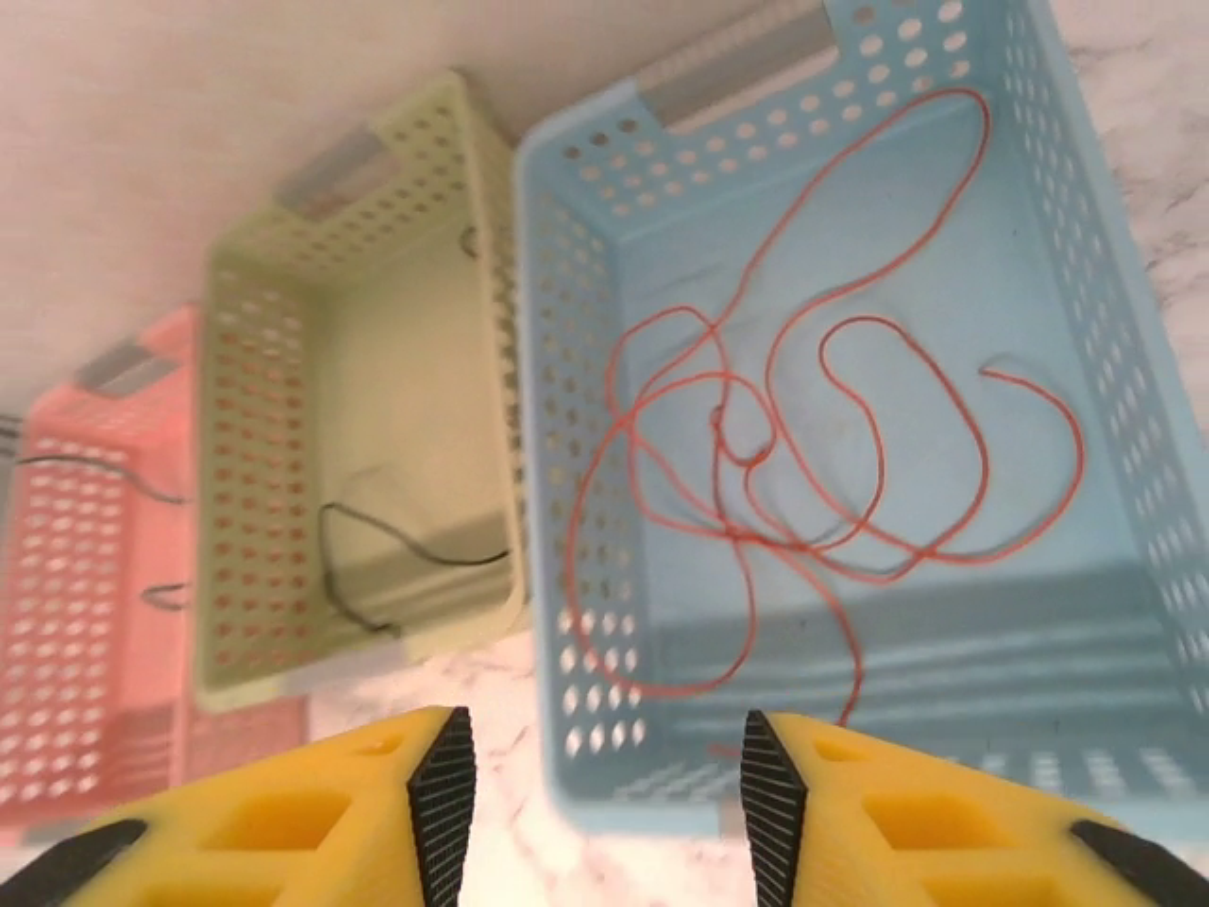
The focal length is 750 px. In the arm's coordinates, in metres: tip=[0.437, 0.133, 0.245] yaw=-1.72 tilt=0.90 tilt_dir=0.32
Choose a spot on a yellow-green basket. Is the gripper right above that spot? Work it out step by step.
Yellow-green basket: at (359, 342)
Where the gripper would land: (911, 716)
Offset right in the image ≈ -0.314 m
Offset up in the image ≈ 0.231 m
Image right, in the arm's axes = (cos(yaw), sin(yaw)) = (cos(-1.72), sin(-1.72)) = (-0.149, -0.989)
Image up, in the arm's axes = (-sin(yaw), cos(yaw)) = (0.989, -0.149)
Move = offset right × image right + offset up × image up = -0.314 × (-0.149, -0.989) + 0.231 × (0.989, -0.149) = (0.275, 0.276) m
New position = tip + move = (0.437, 0.133) + (0.275, 0.276) = (0.712, 0.409) m
Distance to move = √(0.275² + 0.276²) = 0.390 m
Lined up (within 0.02 m)? 0.390 ≥ 0.02, so no
